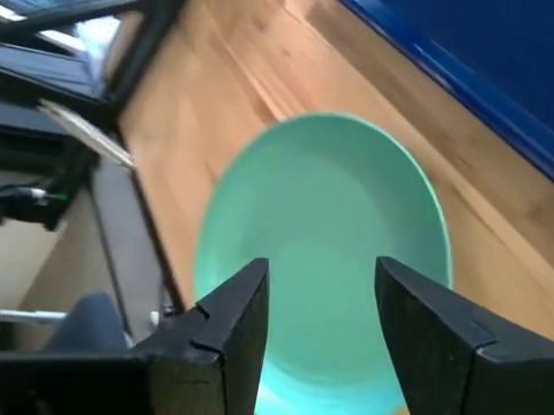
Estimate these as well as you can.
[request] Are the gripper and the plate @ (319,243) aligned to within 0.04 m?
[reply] nope
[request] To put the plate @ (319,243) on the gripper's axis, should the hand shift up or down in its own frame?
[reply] down
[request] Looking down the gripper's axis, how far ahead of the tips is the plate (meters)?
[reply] 0.201 m
